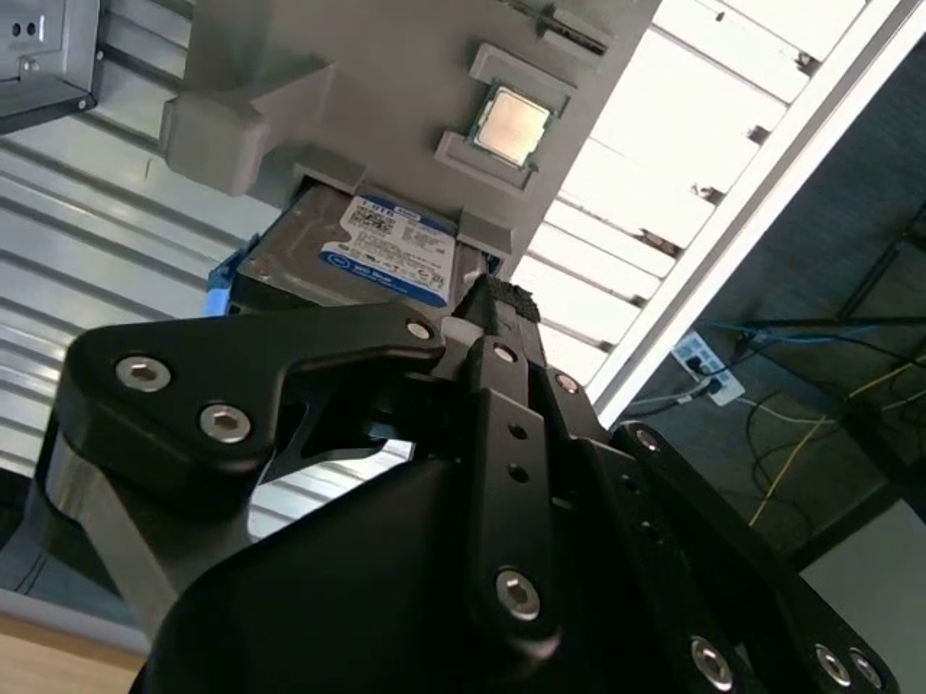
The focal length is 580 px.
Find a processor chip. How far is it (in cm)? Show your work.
Location: (512, 122)
Endpoints: (482, 112), (539, 141)
Size in the image = sqrt((539 - 482)**2 + (141 - 112)**2) = 64 px
Physical size ~ 3.4 cm
Distance = focal length * physical size / size in the image = 580 * 3.4 / 64 = 30.8 cm
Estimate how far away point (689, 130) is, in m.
0.325
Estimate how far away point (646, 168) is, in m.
0.337
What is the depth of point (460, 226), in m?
0.325
